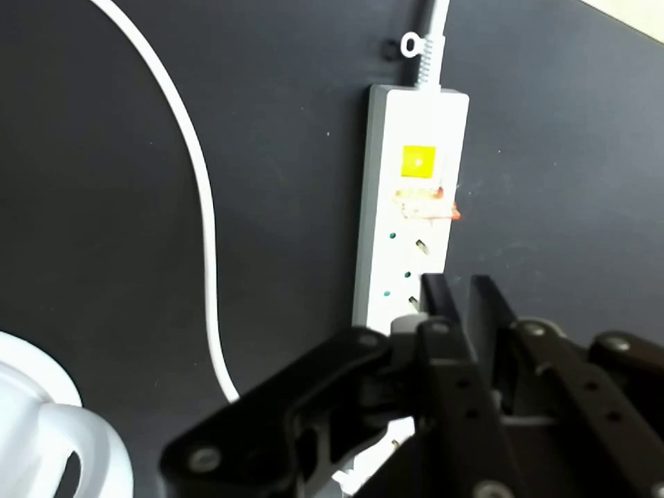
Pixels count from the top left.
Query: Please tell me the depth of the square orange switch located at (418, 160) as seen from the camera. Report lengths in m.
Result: 0.302 m.
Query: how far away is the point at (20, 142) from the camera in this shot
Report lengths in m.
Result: 0.289 m.
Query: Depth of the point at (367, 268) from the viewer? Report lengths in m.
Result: 0.338 m.
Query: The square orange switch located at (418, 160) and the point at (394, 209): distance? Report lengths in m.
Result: 0.034 m.
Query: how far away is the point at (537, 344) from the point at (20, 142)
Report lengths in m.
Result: 0.288 m.
